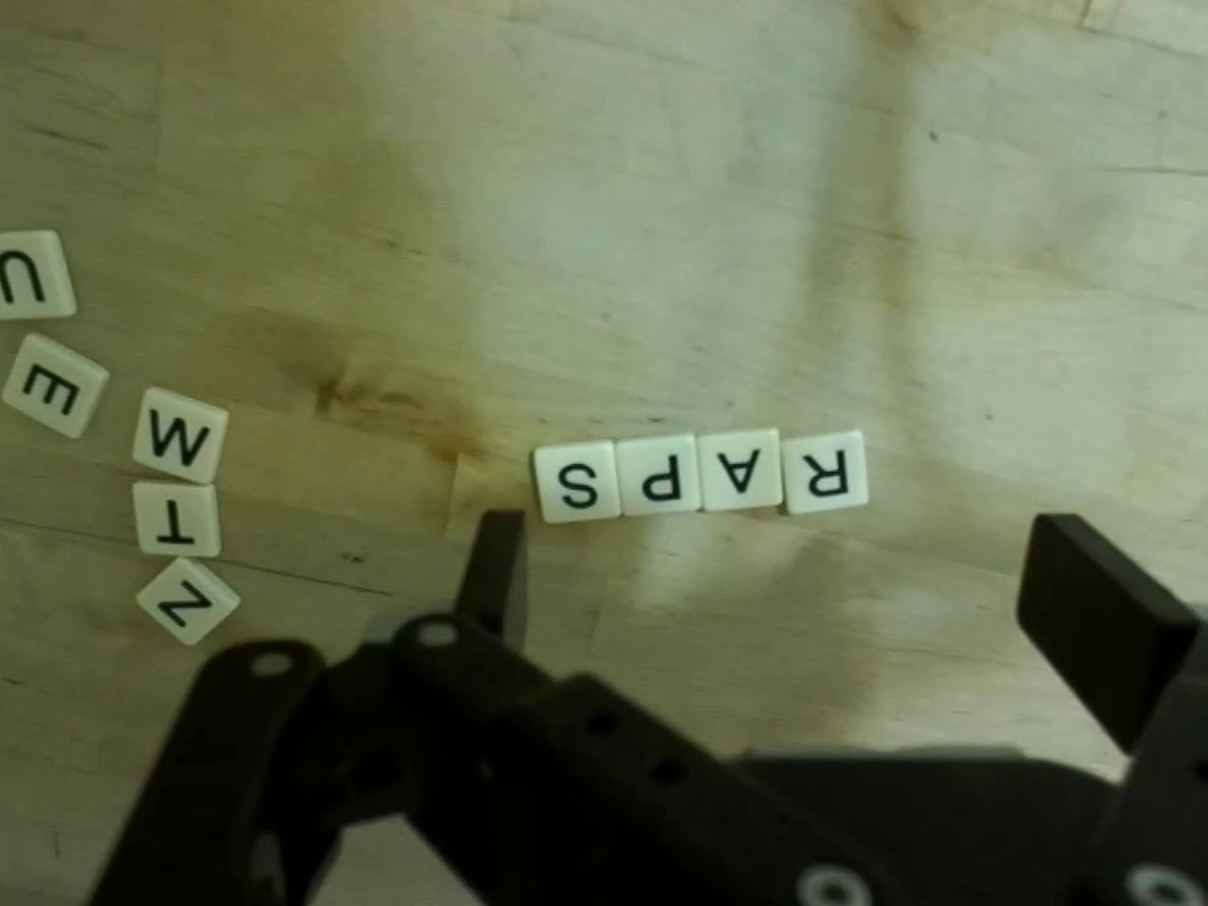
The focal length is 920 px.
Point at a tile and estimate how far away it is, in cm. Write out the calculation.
Position in the image: (19, 262)
Opposite edges: (19, 231), (25, 319)
Span in the image = √((25 - 19)² + (319 - 231)²) = 88 px
Physical span ≈ 1.9 cm
Distance = focal length × physical span / span in the image = 920 × 1.9 / 88 = 19.9 cm
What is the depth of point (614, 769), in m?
0.09
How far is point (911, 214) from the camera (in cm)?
19.6
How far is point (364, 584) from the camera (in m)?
0.23
